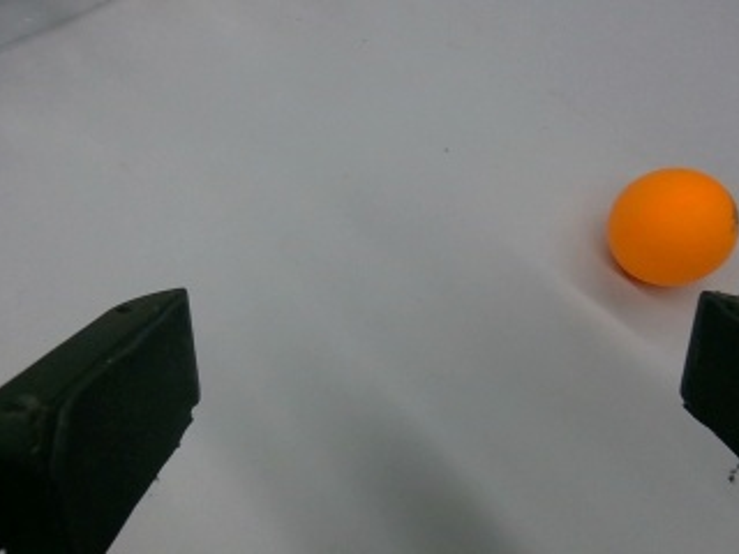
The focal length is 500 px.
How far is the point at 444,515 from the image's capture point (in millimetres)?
145

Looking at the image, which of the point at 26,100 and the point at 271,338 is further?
the point at 26,100

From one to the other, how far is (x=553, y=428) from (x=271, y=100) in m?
0.178

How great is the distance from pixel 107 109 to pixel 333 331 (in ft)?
0.484

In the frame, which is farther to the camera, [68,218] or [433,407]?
[68,218]

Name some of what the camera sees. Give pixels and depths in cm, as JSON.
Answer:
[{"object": "orange ball", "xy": [675, 227], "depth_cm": 15.1}]

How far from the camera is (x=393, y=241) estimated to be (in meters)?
0.190

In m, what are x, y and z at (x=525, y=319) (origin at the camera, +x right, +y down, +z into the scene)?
(0.055, 0.015, 0.174)

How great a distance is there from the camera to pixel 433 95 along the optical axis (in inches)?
8.91

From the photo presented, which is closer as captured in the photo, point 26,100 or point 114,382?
point 114,382

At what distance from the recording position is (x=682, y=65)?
234mm

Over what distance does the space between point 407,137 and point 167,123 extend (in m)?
0.104

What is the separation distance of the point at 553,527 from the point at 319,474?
0.070 meters

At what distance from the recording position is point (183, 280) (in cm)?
18.4

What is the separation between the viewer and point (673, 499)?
0.477ft

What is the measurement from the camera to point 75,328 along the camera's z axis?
176mm

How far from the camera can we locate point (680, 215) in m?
0.150

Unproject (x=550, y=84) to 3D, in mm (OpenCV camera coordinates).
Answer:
(85, -90, 229)
